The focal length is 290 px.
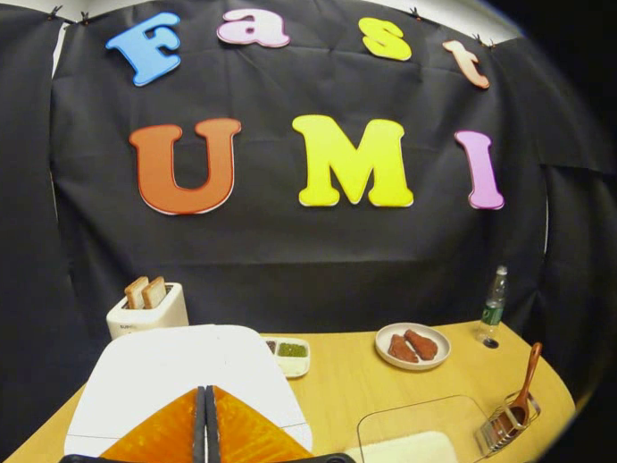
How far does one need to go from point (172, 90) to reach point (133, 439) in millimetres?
829

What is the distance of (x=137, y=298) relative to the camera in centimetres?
45.8

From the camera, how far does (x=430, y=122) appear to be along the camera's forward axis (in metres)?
0.768

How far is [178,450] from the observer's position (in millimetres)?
64

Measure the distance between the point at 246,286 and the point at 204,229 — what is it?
20.4cm

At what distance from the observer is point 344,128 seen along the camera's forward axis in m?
0.730

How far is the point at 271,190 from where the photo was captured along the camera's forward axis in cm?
71.4

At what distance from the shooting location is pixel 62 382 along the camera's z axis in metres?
0.490

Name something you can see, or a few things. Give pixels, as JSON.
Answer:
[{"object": "rice cooker", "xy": [181, 367]}]

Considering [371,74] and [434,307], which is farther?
[434,307]

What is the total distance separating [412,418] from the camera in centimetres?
35.8

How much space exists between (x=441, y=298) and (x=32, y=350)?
123.2 centimetres

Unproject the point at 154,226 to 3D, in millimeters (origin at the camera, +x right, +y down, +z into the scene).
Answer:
(-394, -22, 660)

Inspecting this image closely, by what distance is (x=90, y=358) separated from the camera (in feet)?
2.016

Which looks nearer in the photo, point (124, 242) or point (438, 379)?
point (438, 379)

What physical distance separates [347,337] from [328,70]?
80.3cm

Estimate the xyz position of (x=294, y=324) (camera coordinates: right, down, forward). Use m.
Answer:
(-0.031, 0.297, 0.771)
